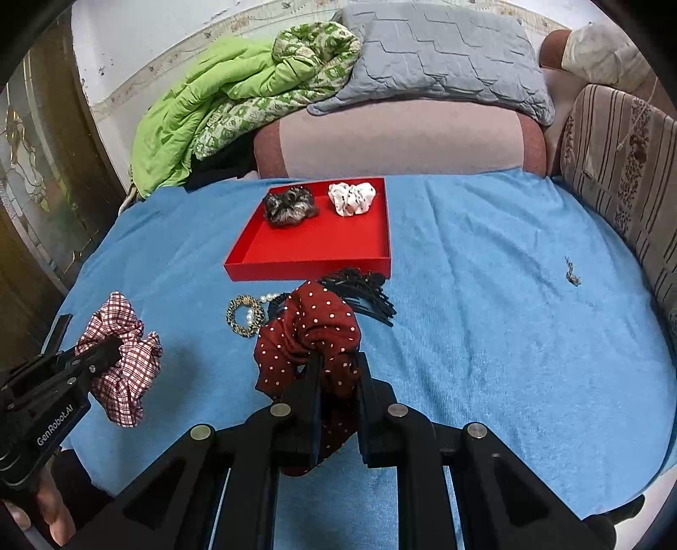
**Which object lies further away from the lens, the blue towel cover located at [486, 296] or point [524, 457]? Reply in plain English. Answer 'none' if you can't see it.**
The more distant is the blue towel cover located at [486, 296].

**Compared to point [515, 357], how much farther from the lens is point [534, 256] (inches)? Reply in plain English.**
It's 3.3 inches farther away.

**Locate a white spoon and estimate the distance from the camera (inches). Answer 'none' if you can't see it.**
none

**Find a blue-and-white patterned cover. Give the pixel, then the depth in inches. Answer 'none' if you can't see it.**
none

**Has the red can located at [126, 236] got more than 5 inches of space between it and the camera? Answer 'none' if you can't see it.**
none

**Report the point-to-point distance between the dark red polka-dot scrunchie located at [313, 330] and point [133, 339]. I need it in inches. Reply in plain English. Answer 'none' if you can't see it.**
About 5.5 inches.

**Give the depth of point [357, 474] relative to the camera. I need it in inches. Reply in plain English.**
Close to 7.1 inches.

